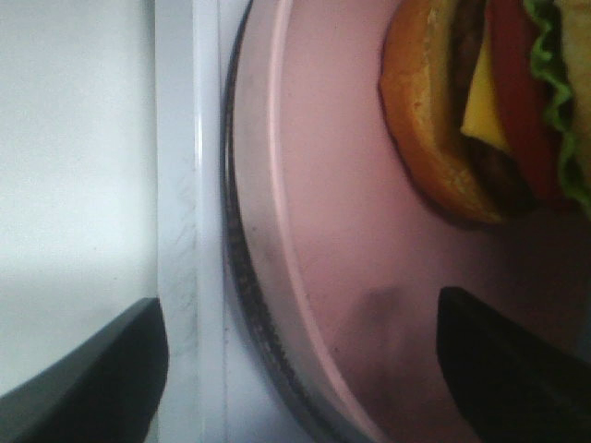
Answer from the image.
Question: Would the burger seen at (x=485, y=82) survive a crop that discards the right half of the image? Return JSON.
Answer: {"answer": "no"}

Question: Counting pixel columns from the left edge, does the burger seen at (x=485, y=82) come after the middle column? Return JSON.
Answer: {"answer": "yes"}

